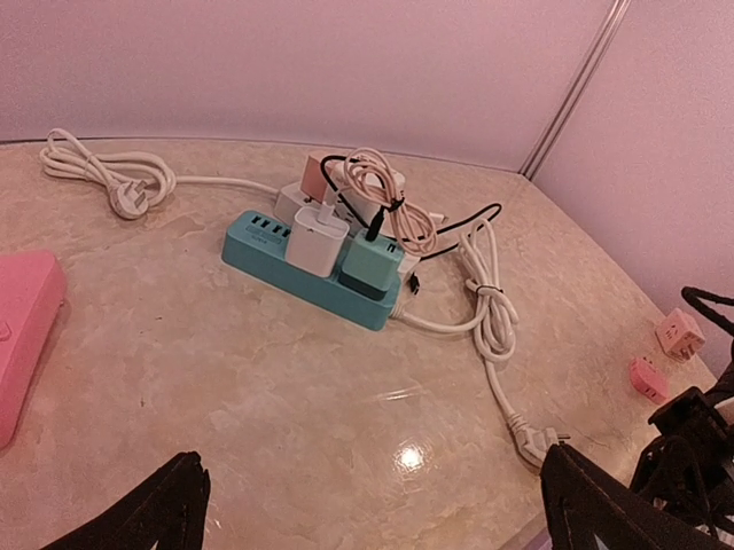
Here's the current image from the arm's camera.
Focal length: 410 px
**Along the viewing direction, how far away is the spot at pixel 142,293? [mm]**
287 millimetres

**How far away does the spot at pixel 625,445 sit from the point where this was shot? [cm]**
34.6 centimetres

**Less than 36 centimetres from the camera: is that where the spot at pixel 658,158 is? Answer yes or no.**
no

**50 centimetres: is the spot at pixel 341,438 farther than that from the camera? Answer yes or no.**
no

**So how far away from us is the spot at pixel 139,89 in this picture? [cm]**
43.0 centimetres

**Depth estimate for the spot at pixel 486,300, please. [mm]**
405 millimetres

